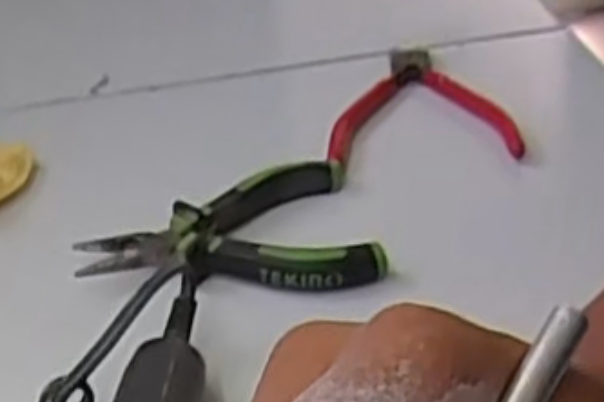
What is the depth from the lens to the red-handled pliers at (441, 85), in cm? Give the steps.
Edge pixels: (327, 147), (525, 143)
True size across the line of sight ~ 9.6 cm
Size in the image = sqrt((525 - 327)**2 + (147 - 143)**2) = 198 px
Focal length ~ 1110 px
Distance from the camera = focal length * true size / size in the image = 1110 * 9.6 / 198 = 53.8 cm
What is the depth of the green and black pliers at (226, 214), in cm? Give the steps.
Edge pixels: (75, 277), (382, 247)
True size across the line of sight ~ 12.3 cm
Size in the image = sqrt((382 - 75)**2 + (277 - 247)**2) = 308 px
Distance from the camera = focal length * true size / size in the image = 1110 * 12.3 / 308 = 44.3 cm
